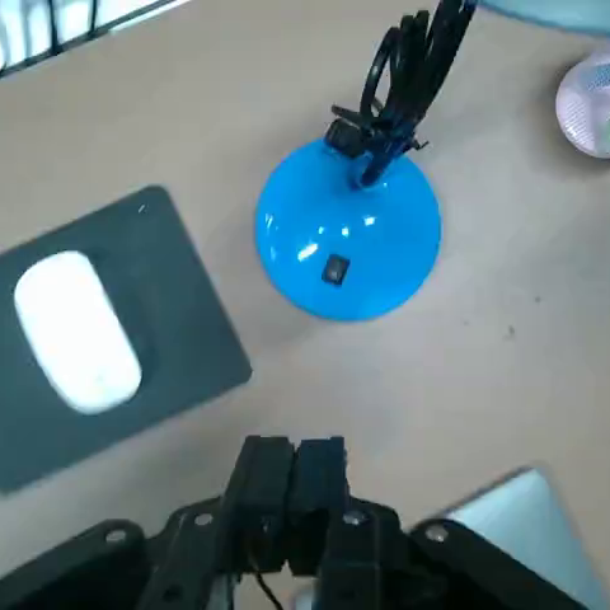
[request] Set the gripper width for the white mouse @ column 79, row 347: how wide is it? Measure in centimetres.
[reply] 5.9 centimetres, roughly.
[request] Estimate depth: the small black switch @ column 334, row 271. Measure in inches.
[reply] I'd estimate 14.1 inches.
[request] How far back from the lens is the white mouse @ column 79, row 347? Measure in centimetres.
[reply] Its depth is about 33.7 centimetres.
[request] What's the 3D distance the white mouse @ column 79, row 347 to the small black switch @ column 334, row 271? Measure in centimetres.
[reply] 18.5 centimetres or so.
